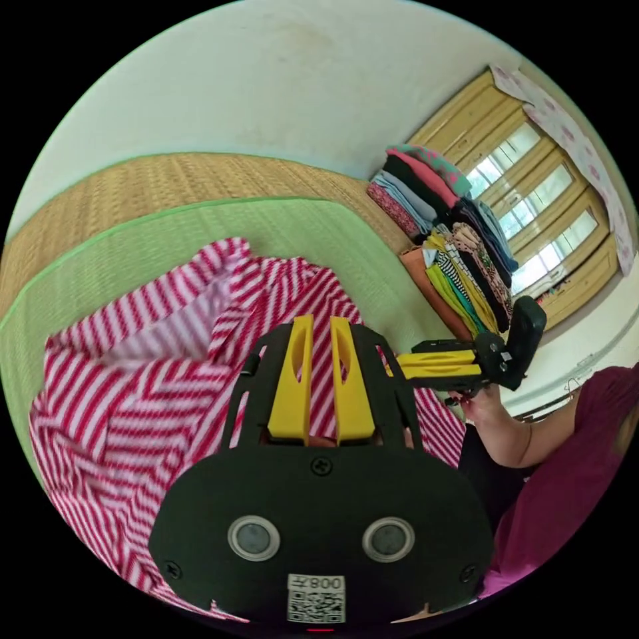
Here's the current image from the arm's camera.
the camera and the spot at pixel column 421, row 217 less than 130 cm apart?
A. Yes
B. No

A. Yes

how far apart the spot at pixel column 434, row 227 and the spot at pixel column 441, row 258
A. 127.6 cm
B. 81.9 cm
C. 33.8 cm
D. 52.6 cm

D. 52.6 cm

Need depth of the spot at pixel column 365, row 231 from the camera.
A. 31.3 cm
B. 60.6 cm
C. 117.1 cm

B. 60.6 cm

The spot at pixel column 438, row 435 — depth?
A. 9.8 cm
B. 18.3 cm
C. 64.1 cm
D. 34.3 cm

D. 34.3 cm

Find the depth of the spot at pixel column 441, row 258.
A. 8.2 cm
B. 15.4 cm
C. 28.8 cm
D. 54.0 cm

D. 54.0 cm

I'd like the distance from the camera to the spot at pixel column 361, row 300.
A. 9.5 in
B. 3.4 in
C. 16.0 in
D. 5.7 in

C. 16.0 in

